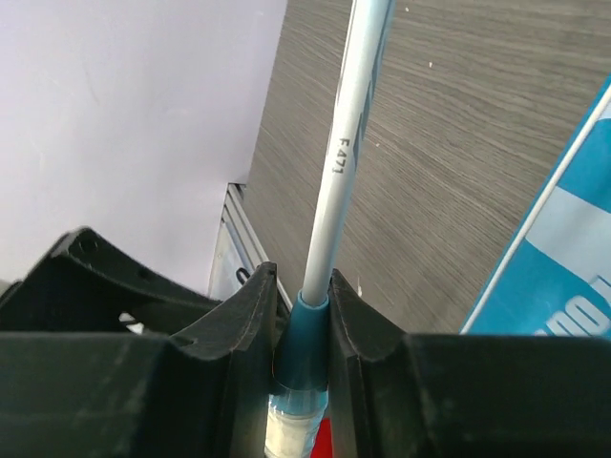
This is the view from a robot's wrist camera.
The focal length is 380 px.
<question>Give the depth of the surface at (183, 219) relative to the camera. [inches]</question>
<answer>It's roughly 26.8 in from the lens.</answer>
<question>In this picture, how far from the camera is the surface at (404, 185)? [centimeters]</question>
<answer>It's roughly 28.1 cm from the lens.</answer>
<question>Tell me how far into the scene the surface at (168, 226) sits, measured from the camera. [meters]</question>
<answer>Its depth is about 0.675 m.</answer>
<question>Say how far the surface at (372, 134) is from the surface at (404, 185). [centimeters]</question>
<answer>6.0 cm or so.</answer>
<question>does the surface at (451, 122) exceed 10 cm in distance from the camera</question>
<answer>Yes</answer>
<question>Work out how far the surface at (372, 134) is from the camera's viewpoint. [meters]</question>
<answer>About 0.314 m.</answer>
